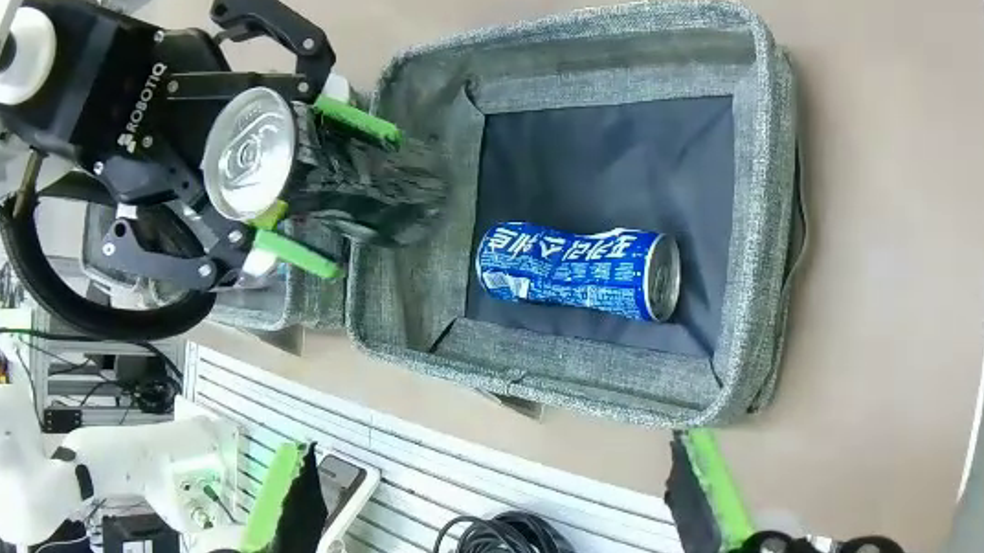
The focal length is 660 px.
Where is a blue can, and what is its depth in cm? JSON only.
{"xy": [619, 270], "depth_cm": 37.3}
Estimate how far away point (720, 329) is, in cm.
37.5
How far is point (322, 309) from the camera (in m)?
0.552
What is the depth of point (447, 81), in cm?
50.0
